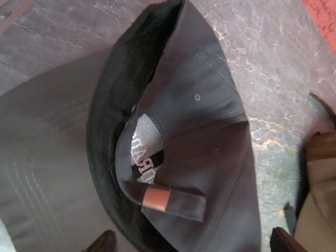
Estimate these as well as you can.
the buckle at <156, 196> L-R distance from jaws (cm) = left by 3.0
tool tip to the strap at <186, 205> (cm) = 4.2
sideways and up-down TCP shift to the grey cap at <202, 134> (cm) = right by 0.9 and up by 0.7
